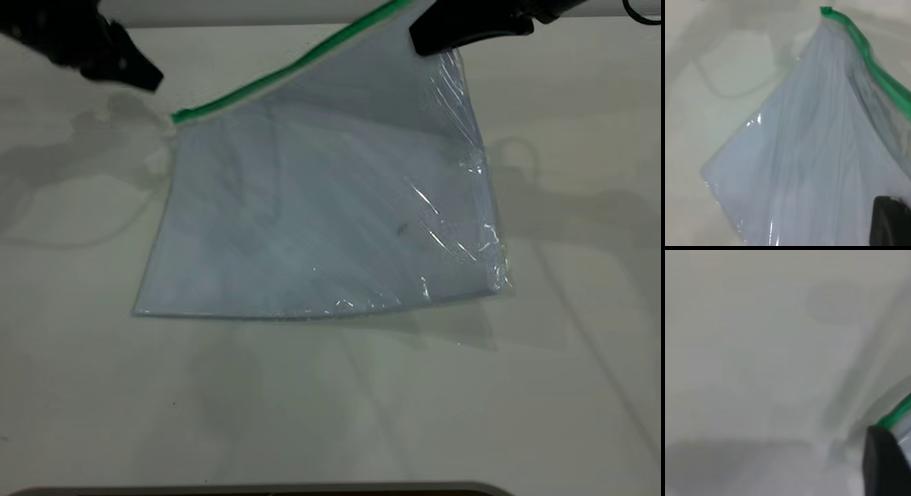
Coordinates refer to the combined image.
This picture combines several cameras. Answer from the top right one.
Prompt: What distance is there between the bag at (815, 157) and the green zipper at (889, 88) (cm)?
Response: The bag at (815, 157) and the green zipper at (889, 88) are 9.0 cm apart.

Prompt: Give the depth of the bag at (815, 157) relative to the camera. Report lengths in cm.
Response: Seen from the camera, the bag at (815, 157) lies at a depth of 32.8 cm.

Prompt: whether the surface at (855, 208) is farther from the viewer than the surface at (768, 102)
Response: No.

